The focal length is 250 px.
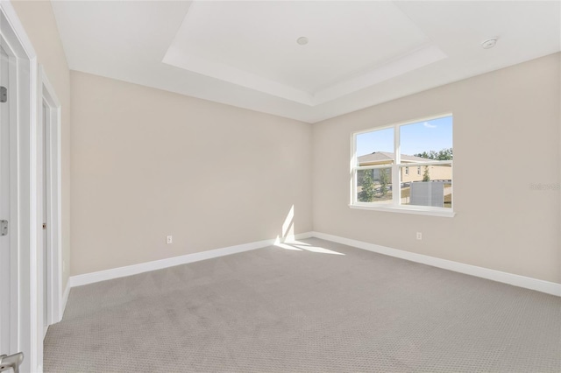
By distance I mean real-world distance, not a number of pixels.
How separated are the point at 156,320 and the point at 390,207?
3680mm

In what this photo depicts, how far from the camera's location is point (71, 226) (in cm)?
304

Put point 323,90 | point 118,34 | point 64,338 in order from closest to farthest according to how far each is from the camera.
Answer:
1. point 64,338
2. point 118,34
3. point 323,90

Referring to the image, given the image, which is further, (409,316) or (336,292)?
(336,292)

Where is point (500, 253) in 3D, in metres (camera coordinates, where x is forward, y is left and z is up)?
(3.12, -2.71, -0.83)

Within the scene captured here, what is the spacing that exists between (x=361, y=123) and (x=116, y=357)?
15.1 ft

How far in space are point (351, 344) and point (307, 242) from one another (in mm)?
3255

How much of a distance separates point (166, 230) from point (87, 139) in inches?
60.4

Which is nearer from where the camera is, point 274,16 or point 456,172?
point 274,16

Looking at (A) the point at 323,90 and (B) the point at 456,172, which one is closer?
(B) the point at 456,172

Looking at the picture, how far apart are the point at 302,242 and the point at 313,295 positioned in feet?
7.72

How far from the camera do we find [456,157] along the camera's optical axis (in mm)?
3496

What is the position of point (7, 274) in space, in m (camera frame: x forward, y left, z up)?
(1.37, 1.48, -0.48)

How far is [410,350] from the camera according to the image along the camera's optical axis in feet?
6.10

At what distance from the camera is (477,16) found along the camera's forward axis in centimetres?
221

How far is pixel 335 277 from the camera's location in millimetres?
3309

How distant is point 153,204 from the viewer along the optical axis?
11.9 ft

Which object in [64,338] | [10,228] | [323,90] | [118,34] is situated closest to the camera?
[10,228]

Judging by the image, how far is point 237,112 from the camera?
450 cm

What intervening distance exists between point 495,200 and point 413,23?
2.34 m

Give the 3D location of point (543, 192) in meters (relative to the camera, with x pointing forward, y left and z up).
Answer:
(2.83, -2.94, -0.06)

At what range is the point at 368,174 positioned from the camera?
4.77 metres

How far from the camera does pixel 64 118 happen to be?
2.65m
